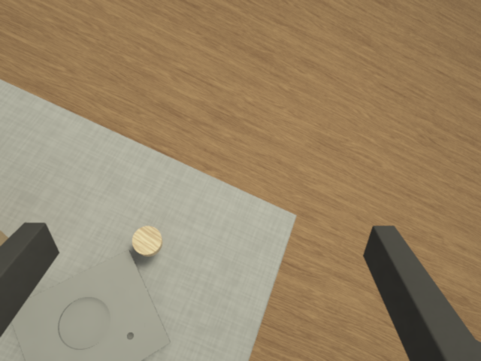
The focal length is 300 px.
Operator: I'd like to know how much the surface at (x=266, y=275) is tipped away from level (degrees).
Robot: 0°
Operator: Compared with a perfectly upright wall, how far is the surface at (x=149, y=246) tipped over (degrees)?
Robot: 90°
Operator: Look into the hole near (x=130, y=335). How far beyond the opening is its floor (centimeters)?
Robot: 0.7cm
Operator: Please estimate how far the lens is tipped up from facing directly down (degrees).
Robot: 22°
